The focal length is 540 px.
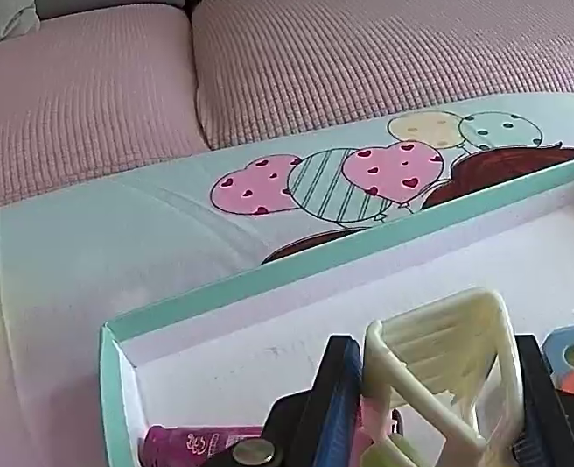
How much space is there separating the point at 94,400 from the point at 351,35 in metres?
0.422

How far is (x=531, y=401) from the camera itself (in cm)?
8.5

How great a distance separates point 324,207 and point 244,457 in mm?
236

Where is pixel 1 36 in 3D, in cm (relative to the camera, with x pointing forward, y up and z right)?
(67.5, 27.2, -43.8)

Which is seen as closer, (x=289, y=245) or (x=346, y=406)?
(x=346, y=406)

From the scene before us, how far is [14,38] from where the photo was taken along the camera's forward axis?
681 mm

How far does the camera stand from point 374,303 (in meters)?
0.243

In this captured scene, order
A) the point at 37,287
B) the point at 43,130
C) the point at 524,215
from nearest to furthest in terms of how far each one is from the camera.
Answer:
the point at 524,215
the point at 37,287
the point at 43,130

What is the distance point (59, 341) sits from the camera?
0.256 meters

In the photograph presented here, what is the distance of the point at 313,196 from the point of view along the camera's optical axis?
0.315m

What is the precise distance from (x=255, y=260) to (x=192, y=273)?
34 mm

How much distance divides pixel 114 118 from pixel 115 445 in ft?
1.139

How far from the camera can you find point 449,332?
0.353 ft

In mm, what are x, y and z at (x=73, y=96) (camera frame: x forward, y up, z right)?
(500, 130, -221)

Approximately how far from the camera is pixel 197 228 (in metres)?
0.308

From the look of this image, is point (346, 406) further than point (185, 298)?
No

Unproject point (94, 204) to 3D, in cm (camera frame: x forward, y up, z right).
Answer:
(34.3, 1.8, -12.9)

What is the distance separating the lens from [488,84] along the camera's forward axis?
0.458 m

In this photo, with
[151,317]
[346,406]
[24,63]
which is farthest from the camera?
[24,63]

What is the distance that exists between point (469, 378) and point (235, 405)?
0.432 feet

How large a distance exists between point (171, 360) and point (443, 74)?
1.179ft

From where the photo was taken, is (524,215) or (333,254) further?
(524,215)

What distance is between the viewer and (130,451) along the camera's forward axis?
187 millimetres
